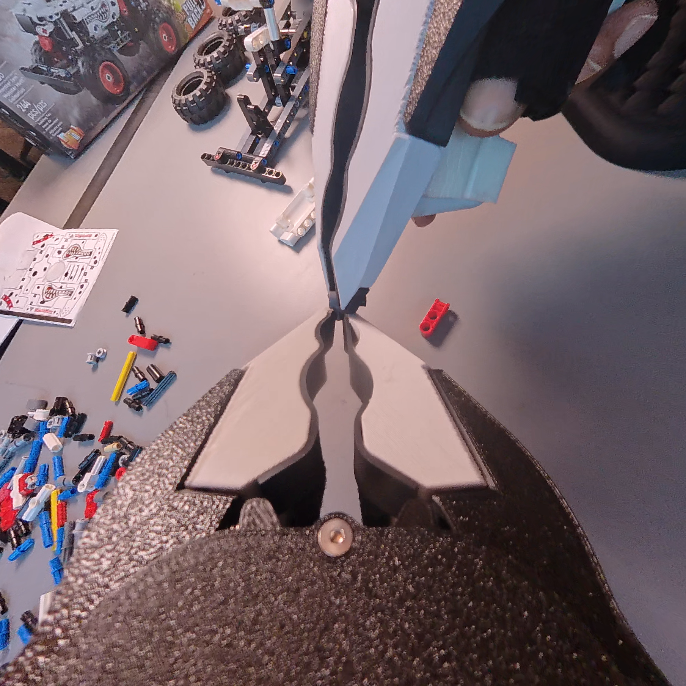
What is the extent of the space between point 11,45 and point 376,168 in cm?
47.9

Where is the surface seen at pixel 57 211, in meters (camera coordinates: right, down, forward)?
(-0.338, -0.155, 0.364)

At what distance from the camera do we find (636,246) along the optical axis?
0.529 feet

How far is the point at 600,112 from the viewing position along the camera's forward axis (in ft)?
0.58

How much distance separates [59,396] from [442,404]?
30.6 cm

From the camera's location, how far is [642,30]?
98 millimetres

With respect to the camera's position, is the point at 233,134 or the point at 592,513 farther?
the point at 233,134

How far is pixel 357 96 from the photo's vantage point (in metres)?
0.10

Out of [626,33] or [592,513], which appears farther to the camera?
[592,513]

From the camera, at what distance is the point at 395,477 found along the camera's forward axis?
67 mm

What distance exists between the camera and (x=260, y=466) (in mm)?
67

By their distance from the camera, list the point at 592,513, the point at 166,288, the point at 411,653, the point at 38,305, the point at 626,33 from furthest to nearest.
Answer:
the point at 38,305, the point at 166,288, the point at 592,513, the point at 626,33, the point at 411,653

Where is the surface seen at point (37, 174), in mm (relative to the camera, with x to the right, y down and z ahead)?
(-408, -225, 412)

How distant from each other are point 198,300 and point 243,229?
0.07 meters

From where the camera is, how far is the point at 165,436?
7.5 centimetres

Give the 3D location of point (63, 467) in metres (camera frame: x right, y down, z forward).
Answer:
(-0.210, 0.094, 0.230)

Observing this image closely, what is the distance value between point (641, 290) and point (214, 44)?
45.4cm

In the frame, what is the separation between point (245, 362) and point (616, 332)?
0.702 feet

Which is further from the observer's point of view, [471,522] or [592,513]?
[592,513]

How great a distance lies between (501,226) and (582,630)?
0.640 feet

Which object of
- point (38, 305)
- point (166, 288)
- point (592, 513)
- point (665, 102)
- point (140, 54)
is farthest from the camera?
point (140, 54)

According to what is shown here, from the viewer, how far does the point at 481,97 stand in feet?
0.26

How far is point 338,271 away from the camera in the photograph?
0.12m
